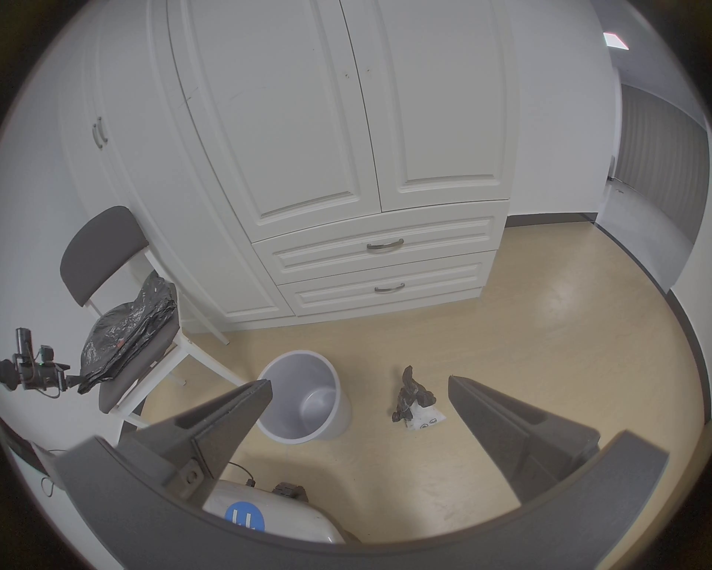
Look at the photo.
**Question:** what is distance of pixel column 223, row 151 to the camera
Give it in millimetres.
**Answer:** Approximately 350 millimetres.

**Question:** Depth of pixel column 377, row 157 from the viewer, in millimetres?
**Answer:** The depth is 396 millimetres.

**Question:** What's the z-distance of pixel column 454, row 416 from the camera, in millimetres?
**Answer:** The camera is 472 millimetres from pixel column 454, row 416.

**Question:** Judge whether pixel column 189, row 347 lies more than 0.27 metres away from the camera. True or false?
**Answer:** true

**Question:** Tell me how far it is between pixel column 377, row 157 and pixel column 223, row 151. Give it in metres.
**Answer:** About 0.376 metres apart.

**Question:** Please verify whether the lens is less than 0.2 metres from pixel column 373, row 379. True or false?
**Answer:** false

